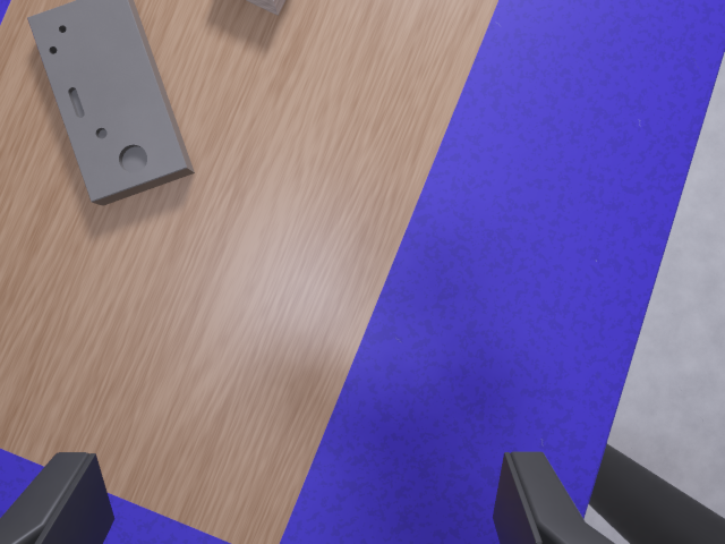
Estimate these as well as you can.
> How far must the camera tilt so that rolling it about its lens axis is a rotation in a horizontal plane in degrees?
2
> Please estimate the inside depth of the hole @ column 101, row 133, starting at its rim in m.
0.003
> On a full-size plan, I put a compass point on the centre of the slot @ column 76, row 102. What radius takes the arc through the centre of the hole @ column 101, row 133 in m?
0.023
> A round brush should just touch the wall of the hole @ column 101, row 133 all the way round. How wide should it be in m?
0.006
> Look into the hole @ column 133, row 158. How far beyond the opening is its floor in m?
0.004
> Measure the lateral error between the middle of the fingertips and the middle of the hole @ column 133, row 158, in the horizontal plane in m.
0.164
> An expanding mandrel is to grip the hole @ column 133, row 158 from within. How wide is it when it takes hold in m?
0.016
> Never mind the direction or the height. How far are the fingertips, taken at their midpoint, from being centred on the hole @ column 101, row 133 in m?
0.187
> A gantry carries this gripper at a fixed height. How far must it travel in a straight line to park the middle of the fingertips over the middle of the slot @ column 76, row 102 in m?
0.210
